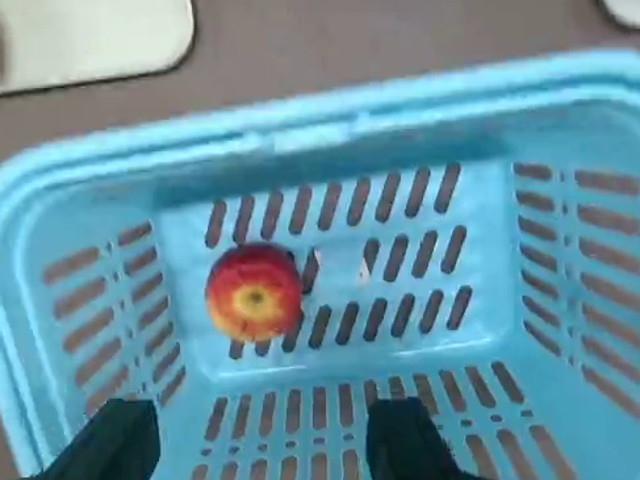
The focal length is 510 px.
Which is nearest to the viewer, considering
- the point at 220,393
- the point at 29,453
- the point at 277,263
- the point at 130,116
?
the point at 29,453

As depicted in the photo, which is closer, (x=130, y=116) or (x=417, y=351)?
(x=130, y=116)

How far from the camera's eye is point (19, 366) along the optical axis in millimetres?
224

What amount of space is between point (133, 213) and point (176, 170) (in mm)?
126

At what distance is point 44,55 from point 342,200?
0.240 meters

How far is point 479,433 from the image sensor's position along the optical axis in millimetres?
314

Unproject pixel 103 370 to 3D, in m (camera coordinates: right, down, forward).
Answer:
(-0.123, 0.074, 0.280)

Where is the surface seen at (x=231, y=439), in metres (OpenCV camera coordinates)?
(-0.061, 0.137, 0.343)

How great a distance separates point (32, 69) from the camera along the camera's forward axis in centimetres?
36.1

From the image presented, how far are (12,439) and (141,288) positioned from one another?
0.128 metres

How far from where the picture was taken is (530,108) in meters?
0.198

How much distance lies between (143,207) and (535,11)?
11.79 inches

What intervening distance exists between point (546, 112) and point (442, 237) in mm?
174

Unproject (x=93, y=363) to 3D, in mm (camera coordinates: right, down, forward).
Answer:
(-124, 68, 272)

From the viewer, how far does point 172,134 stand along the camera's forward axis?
0.197 metres

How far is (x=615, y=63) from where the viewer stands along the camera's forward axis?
0.190m

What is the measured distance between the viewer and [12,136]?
0.372 m

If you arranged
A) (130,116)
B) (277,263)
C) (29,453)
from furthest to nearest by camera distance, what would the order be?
(130,116), (277,263), (29,453)

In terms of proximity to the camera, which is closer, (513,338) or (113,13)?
(113,13)

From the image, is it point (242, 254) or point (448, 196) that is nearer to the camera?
point (242, 254)

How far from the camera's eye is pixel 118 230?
12.41 inches

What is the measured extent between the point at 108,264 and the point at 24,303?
74 millimetres

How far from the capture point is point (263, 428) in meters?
0.351
